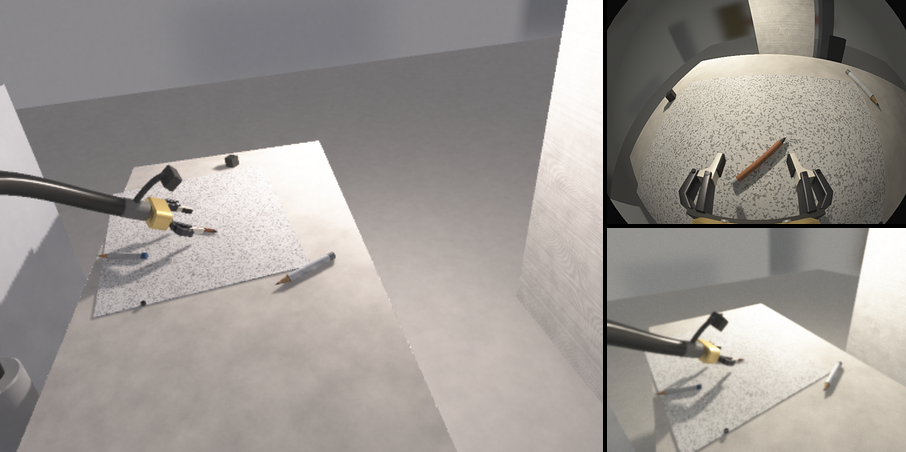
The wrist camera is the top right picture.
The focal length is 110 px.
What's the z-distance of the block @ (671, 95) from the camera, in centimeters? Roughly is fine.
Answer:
28 centimeters
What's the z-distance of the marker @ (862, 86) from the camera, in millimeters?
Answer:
172 millimeters
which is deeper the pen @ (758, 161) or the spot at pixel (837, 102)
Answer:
the spot at pixel (837, 102)
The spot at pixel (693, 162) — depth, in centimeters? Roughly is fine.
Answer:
14 centimeters
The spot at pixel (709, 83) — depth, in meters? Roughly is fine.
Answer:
0.29 meters
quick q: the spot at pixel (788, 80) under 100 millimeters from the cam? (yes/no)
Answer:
no
